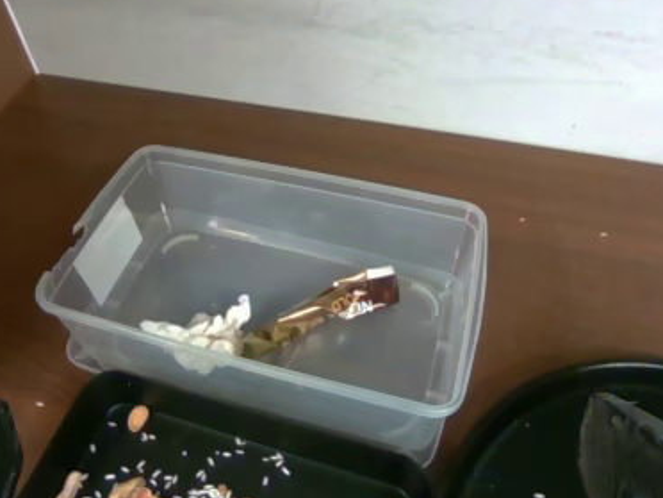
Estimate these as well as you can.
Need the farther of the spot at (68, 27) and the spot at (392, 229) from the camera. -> spot at (68, 27)
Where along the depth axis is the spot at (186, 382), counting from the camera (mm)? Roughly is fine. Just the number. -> 452
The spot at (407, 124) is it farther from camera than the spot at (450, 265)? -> Yep.
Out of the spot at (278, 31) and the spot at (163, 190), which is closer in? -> spot at (163, 190)
